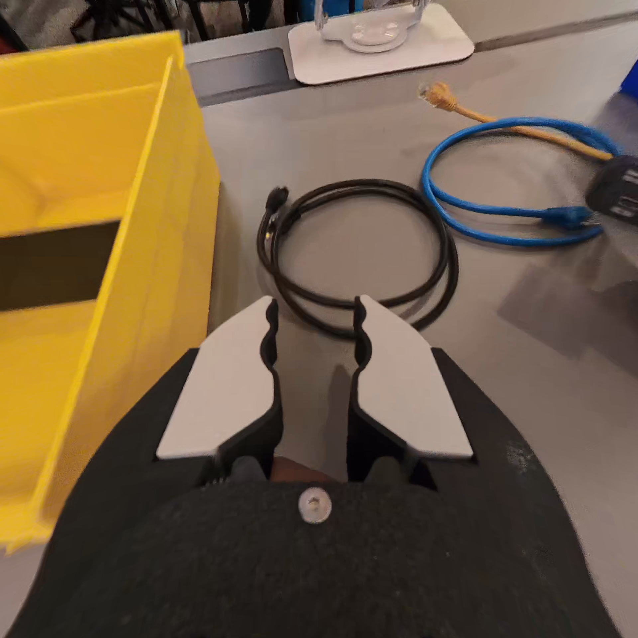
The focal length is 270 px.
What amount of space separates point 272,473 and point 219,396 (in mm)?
108

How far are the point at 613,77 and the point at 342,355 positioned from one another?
430mm

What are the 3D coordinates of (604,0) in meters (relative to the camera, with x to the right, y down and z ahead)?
(0.385, -0.428, 0.360)

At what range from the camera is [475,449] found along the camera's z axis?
0.062 metres

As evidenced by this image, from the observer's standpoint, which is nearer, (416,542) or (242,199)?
(416,542)

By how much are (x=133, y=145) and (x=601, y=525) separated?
1.385 feet

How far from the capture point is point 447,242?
214 millimetres

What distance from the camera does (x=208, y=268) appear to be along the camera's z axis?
0.215m

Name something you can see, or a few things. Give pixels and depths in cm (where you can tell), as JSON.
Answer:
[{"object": "blue cord", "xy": [483, 193]}, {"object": "yellow bin", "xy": [103, 207], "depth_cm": 27.0}, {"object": "switch", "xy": [618, 193], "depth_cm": 12.5}, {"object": "tabletop", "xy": [345, 138], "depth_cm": 28.7}, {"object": "yellow cord", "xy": [483, 121]}, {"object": "coiled black cord", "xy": [359, 255]}]

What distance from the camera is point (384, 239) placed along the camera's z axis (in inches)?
8.94

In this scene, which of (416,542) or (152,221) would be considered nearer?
(416,542)

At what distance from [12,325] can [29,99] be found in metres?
0.179

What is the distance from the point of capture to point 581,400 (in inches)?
6.38

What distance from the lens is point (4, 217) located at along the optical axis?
243 mm

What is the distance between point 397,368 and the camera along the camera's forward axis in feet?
0.275

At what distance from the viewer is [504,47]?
33.5 centimetres

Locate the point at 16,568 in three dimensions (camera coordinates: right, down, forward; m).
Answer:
(-0.173, 0.143, 0.153)

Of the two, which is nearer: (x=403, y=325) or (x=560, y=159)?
(x=403, y=325)
